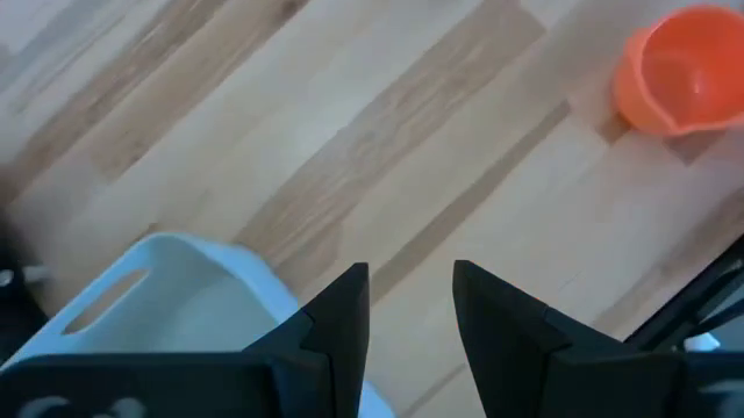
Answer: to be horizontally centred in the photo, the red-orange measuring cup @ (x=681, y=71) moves left.
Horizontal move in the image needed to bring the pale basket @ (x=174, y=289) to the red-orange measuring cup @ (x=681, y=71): right.
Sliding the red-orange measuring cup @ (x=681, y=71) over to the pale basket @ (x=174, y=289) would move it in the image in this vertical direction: down.
